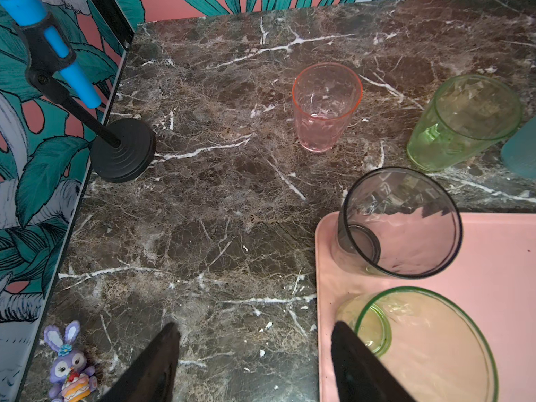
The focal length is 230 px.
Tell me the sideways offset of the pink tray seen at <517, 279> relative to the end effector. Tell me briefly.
About 311 mm right, I think.
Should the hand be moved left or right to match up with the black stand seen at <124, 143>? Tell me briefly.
Should be left.
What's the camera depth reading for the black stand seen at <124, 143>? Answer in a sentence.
It's 395 mm away.
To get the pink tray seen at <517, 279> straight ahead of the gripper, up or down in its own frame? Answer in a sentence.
It's down.
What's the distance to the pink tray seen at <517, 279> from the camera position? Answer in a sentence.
I'd say 272 mm.
